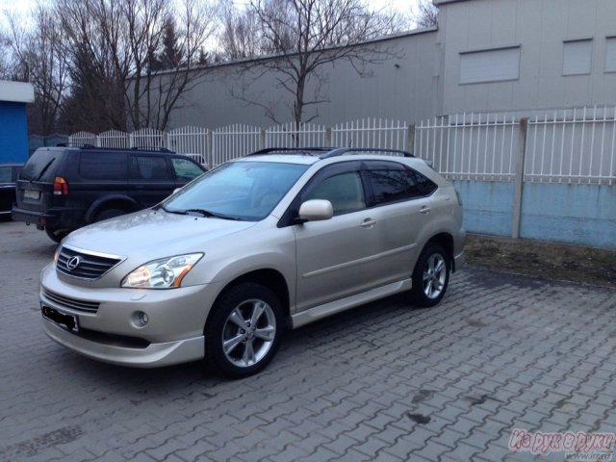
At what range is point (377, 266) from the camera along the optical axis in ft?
18.2

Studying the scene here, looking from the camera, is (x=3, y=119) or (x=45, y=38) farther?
(x=45, y=38)

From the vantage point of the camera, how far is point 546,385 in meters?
4.39

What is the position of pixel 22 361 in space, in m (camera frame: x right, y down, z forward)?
(-2.38, 1.09, 4.71)

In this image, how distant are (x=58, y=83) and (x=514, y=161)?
28.3 metres

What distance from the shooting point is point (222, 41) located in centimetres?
2398

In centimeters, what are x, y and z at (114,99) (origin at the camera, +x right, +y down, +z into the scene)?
(-776, -525, 2259)

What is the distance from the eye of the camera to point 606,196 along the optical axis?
29.1 ft

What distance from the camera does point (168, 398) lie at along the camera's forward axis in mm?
4051

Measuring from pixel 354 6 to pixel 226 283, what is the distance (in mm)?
14753

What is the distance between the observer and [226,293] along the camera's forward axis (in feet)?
13.7

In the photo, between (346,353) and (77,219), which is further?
(77,219)

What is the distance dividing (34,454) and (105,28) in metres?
21.1

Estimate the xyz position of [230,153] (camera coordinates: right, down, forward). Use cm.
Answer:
(-199, -199, 1454)

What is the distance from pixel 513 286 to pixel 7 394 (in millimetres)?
6113

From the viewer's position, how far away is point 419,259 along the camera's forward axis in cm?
618

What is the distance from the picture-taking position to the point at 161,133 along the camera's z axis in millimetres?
17156

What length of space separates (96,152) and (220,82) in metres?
15.7

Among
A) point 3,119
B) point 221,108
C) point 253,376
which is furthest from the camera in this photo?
point 221,108

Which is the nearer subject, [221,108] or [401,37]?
[401,37]

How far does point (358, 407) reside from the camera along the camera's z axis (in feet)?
13.0

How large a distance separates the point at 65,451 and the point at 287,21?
1633 cm

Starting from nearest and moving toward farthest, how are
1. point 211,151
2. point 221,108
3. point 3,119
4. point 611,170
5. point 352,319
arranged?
point 352,319 → point 611,170 → point 211,151 → point 3,119 → point 221,108
